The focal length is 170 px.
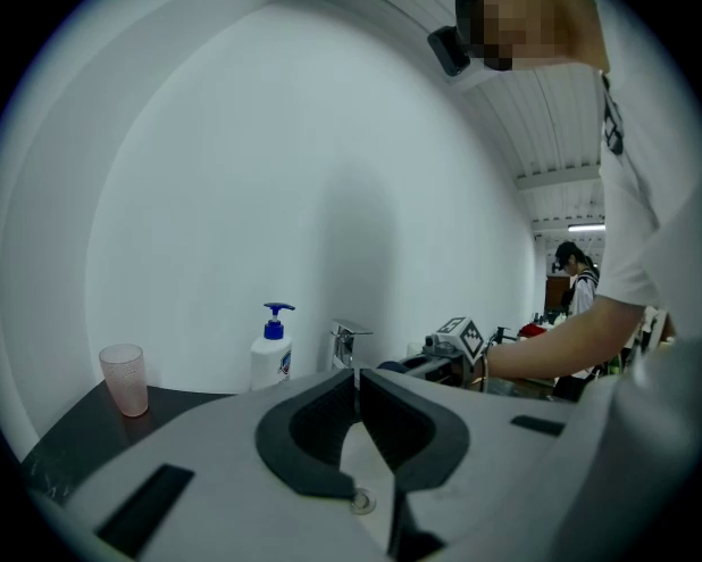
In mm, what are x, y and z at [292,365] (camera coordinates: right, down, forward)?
(-129, 186, 344)

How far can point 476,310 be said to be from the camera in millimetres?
793

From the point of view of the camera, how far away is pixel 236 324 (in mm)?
292

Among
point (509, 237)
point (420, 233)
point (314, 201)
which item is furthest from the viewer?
point (509, 237)

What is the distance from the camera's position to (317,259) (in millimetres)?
369

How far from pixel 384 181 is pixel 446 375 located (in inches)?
19.73

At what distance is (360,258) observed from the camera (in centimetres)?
42.2

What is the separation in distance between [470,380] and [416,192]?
1.819 ft

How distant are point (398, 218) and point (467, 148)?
0.92m

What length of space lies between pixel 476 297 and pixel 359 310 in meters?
0.74

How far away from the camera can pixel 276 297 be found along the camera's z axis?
329mm

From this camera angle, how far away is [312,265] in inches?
14.34

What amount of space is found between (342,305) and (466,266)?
0.65m

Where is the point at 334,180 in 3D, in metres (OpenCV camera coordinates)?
(-0.041, -0.244, 0.380)

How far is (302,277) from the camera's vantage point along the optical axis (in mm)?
354

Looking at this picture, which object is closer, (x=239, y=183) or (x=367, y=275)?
(x=239, y=183)

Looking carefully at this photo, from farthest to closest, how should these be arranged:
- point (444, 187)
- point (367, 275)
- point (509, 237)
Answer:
1. point (509, 237)
2. point (444, 187)
3. point (367, 275)

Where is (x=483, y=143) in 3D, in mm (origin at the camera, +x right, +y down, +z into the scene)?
(1105, -1161, 988)

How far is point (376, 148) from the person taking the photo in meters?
0.44

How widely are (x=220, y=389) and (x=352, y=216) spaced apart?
0.49 meters

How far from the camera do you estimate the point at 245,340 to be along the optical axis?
0.986ft

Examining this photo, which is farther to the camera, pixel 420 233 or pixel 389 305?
pixel 420 233
